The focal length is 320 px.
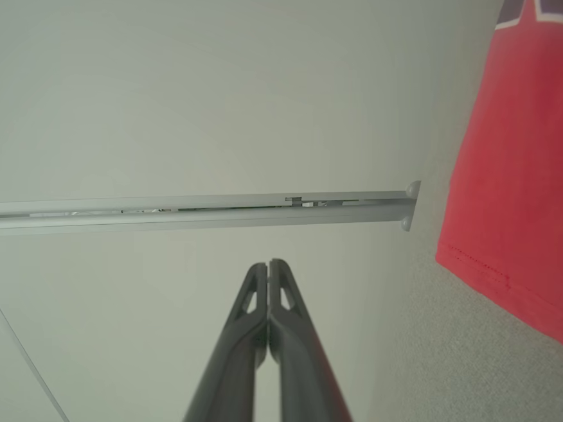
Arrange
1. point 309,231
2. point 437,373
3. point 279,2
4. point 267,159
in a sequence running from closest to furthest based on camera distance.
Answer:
point 437,373 → point 279,2 → point 267,159 → point 309,231

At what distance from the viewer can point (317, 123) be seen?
2.010 feet

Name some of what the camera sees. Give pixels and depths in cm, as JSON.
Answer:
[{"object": "garment", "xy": [561, 178], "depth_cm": 12.7}]

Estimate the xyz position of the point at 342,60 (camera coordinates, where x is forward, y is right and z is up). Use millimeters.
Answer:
(570, 102, 255)

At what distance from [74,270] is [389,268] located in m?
0.755

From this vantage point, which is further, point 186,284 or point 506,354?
point 186,284

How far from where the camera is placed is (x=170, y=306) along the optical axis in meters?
0.780

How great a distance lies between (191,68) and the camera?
56.1 cm

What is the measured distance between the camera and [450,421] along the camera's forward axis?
27.2 centimetres

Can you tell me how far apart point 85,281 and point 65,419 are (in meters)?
0.660

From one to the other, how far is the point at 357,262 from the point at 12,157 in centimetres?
75.8

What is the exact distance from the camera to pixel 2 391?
901 millimetres

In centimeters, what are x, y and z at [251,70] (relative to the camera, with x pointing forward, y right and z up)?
(56.8, -5.3, 24.0)

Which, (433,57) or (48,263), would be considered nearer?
(433,57)

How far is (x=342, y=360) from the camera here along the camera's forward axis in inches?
34.80

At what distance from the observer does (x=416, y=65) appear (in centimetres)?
58.0

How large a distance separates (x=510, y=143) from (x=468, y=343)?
0.595 feet

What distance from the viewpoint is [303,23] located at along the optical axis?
0.543 meters
